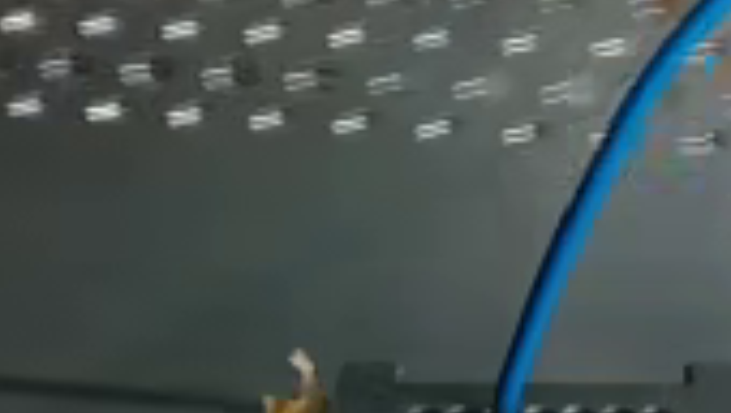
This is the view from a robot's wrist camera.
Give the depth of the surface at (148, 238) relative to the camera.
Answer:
31.8 centimetres
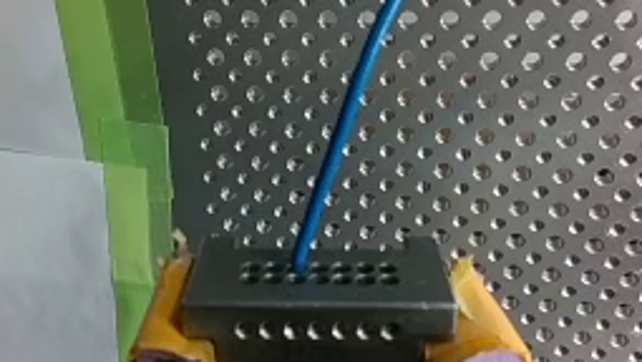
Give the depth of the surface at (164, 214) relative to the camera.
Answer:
44.2 centimetres
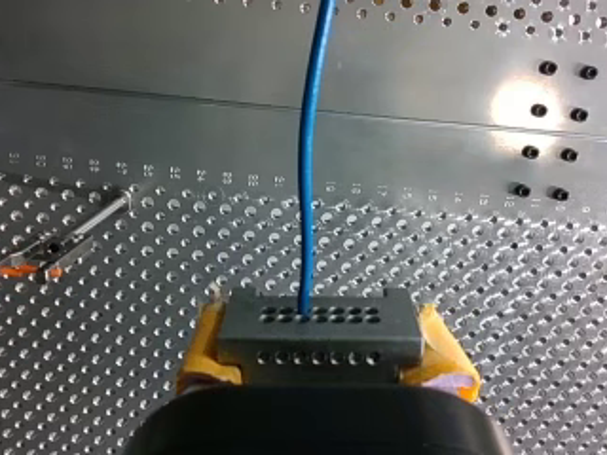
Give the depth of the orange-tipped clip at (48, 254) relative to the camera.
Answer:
31.3 centimetres
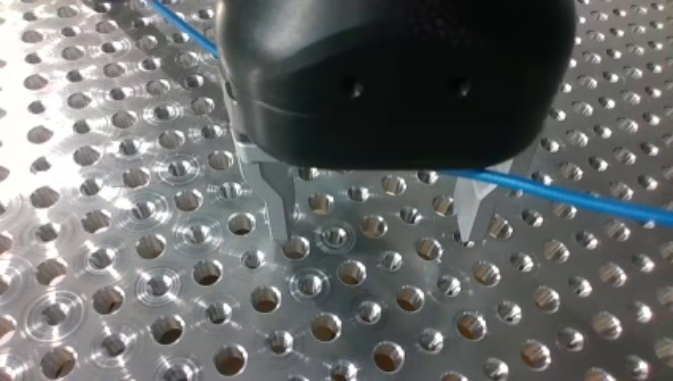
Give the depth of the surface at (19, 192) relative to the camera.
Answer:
15.9 centimetres
